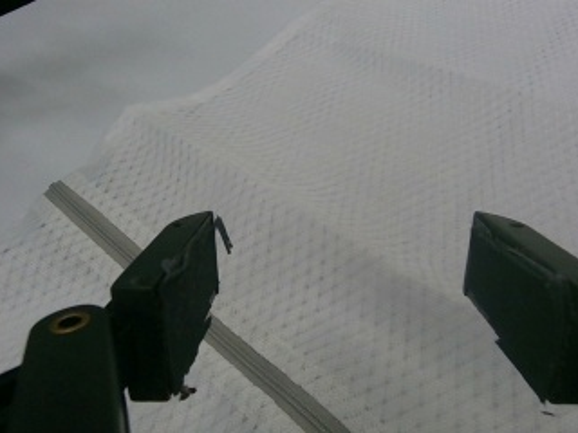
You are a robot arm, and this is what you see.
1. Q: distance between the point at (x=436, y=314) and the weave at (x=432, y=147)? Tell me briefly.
approx 10.6 centimetres
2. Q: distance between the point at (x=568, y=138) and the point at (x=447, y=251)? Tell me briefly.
approx 10.8 centimetres
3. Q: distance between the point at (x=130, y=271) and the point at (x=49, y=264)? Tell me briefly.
approx 17.0 centimetres
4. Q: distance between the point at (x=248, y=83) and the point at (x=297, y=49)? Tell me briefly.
approx 5.2 centimetres
